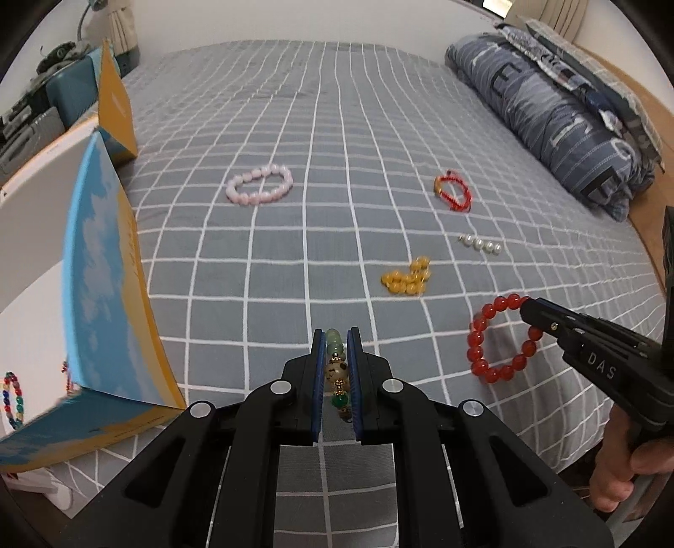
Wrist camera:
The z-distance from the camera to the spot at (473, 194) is 32.7 cm.
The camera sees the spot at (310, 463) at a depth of 13.8 cm.
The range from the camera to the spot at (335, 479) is 13.2 cm.
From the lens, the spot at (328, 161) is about 31.8 cm away.
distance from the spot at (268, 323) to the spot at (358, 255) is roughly 10.0 cm
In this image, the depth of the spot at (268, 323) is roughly 19.1 cm.
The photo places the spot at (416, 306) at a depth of 21.5 cm.
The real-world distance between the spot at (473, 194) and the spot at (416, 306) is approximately 22.7 cm.
